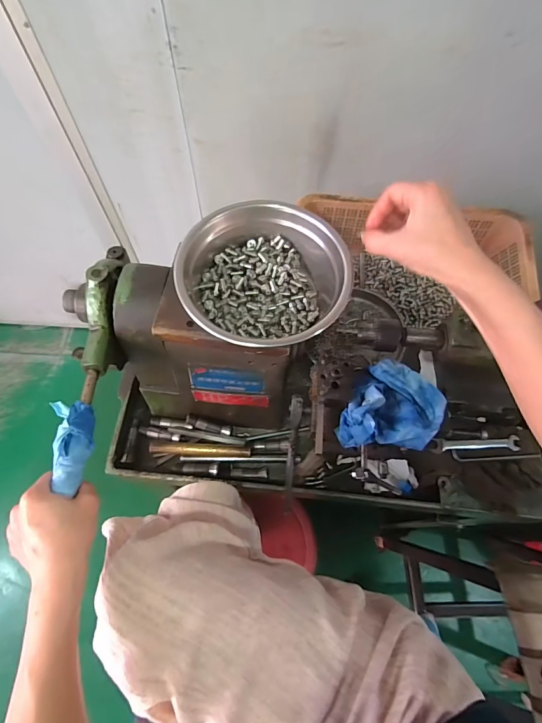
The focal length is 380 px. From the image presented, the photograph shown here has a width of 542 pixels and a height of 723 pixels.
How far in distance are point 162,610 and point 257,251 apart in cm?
36.9

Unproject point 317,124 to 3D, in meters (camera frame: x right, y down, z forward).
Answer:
(0.084, -0.428, 0.679)

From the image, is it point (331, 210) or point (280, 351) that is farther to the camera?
point (331, 210)

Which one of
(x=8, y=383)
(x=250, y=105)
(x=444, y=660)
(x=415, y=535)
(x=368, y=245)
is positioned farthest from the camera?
(x=8, y=383)

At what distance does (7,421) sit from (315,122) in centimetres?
133.4

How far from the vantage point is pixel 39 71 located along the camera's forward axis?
626 mm

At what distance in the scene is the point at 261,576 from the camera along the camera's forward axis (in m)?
0.39

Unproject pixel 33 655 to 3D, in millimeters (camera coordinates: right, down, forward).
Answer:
(-179, 222, 284)

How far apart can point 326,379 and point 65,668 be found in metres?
0.34

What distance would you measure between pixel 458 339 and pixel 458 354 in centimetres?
1.8

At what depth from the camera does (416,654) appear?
36.4 centimetres

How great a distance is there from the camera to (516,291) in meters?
0.29

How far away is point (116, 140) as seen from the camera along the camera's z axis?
72.1cm

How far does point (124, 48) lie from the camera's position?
1.900 feet

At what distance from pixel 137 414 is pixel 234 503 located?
0.26 meters

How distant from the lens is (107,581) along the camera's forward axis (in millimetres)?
358

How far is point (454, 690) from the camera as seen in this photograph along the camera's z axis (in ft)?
1.21

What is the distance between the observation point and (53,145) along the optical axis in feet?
2.51

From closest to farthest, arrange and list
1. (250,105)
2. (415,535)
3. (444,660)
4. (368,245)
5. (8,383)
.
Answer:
(368,245)
(444,660)
(250,105)
(415,535)
(8,383)

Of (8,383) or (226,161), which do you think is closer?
(226,161)

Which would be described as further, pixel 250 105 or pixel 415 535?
pixel 415 535

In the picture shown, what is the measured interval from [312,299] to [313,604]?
1.038 feet

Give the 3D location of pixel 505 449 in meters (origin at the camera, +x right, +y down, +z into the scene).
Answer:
(0.354, 0.132, 0.568)
